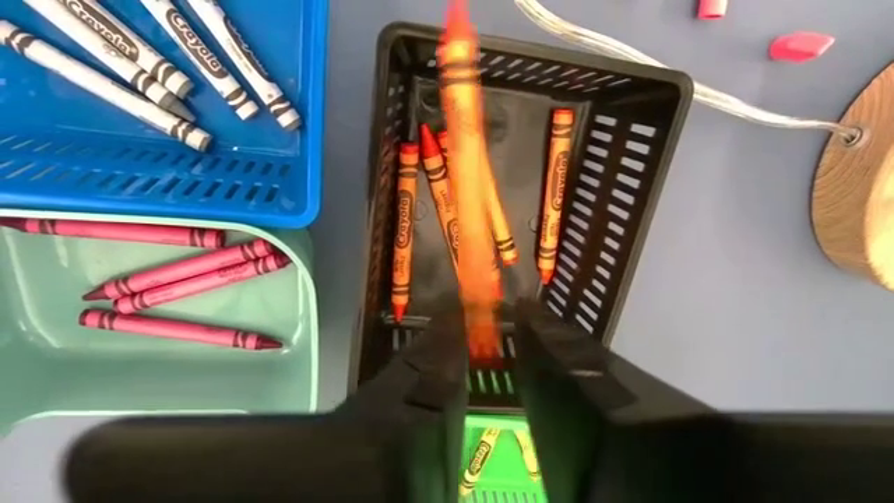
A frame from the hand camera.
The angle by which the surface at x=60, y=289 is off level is 2°.
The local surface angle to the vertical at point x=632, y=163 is 10°.
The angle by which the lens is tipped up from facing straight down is 24°.
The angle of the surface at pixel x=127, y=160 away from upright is 9°.
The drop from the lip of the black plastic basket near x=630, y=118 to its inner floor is 5.3cm.
